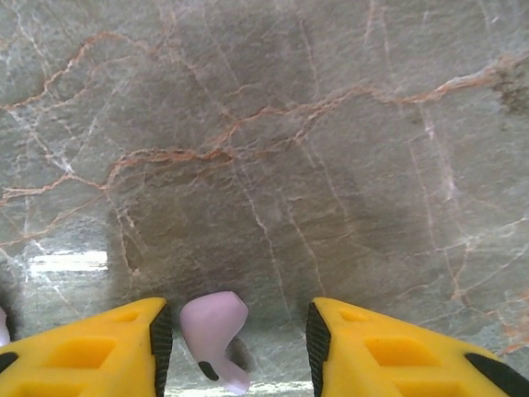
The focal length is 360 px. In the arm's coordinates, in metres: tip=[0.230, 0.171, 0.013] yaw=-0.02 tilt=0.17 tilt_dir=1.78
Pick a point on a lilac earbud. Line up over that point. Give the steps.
Lilac earbud: pixel (211, 320)
Going straight down, the gripper lands at: (239, 313)
Offset right in the image ≈ -0.006 m
Offset up in the image ≈ 0.004 m
Image right, in the arm's axes = (cos(yaw), sin(yaw)) = (cos(-0.02), sin(-0.02)) = (1.000, -0.020)
Image up, in the arm's axes = (-sin(yaw), cos(yaw)) = (0.020, 1.000)
Move = offset right · image right + offset up · image up = -0.006 · (1.000, -0.020) + 0.004 · (0.020, 1.000) = (-0.006, 0.004) m
Goal = tip + move = (0.230, 0.171) + (-0.006, 0.004) = (0.224, 0.175) m
Distance to move = √((-0.006)² + 0.004²) = 0.007 m
Lined up before moving (within 0.02 m)? 0.007 < 0.02, so yes
